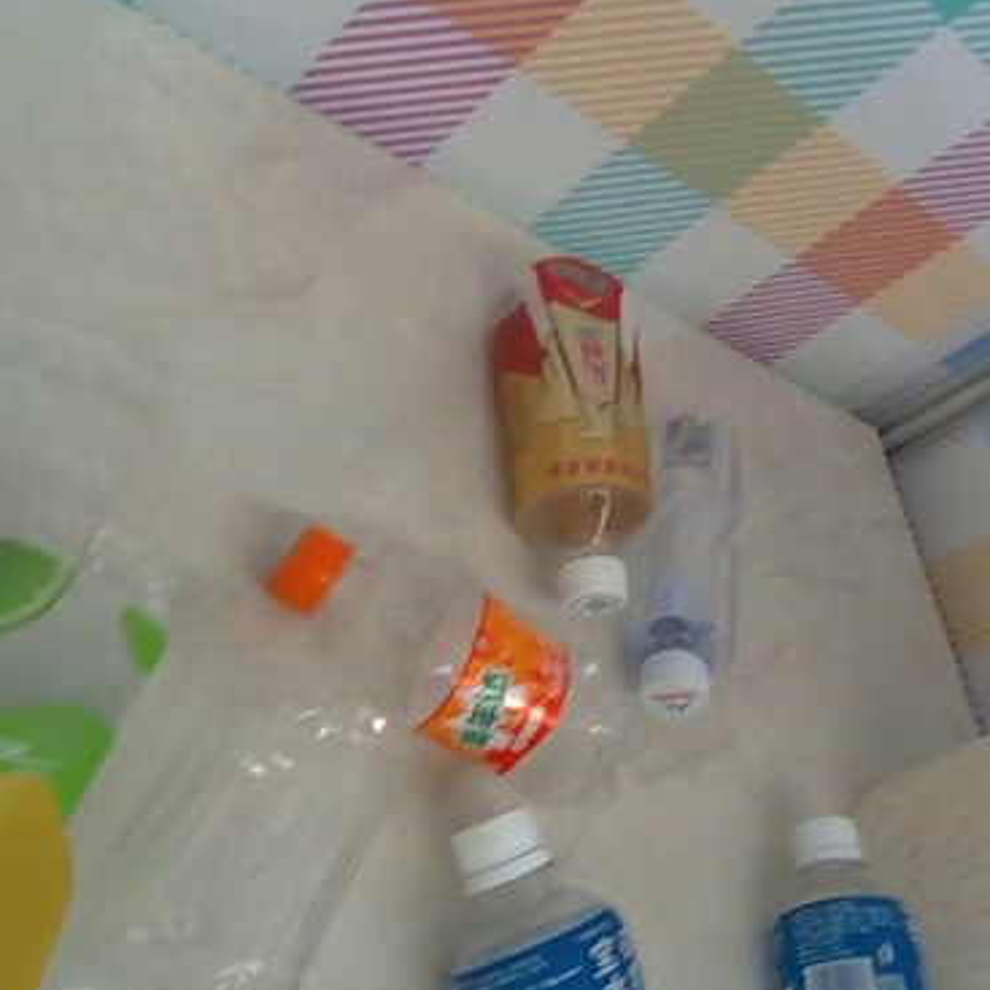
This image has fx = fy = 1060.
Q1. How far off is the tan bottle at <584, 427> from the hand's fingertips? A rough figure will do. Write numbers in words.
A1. Forty centimetres.

